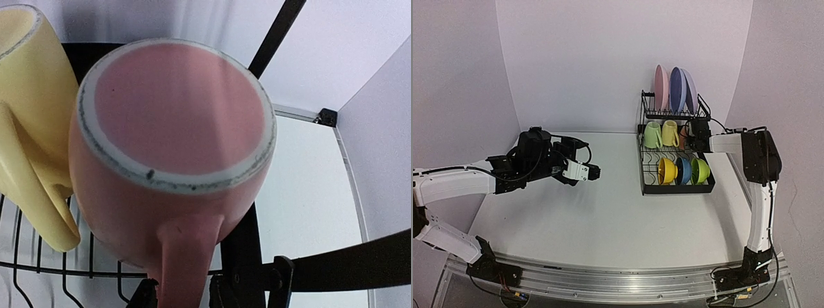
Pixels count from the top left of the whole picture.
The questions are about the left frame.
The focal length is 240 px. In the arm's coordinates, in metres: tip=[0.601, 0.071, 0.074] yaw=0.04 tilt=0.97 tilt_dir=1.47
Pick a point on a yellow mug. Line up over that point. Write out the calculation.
Yellow mug: pixel (14, 104)
Going straight down, the gripper lands at: (181, 288)
Gap right in the picture: about -0.069 m
Gap up in the picture: about 0.056 m
Picture right, in the arm's axes = (cos(yaw), sin(yaw)) = (cos(0.04), sin(0.04)) = (0.999, 0.040)
Picture up, in the arm's axes = (-sin(yaw), cos(yaw)) = (-0.040, 0.999)
Move = gap right * picture right + gap up * picture up = -0.069 * (0.999, 0.040) + 0.056 * (-0.040, 0.999) = (-0.071, 0.053) m
Target = tip + move = (0.601, 0.071) + (-0.071, 0.053) = (0.530, 0.124) m
Length of the move = sqrt((-0.071)^2 + 0.053^2) = 0.089 m
Lined up before the move (within 0.02 m)? 0.089 >= 0.02, so no
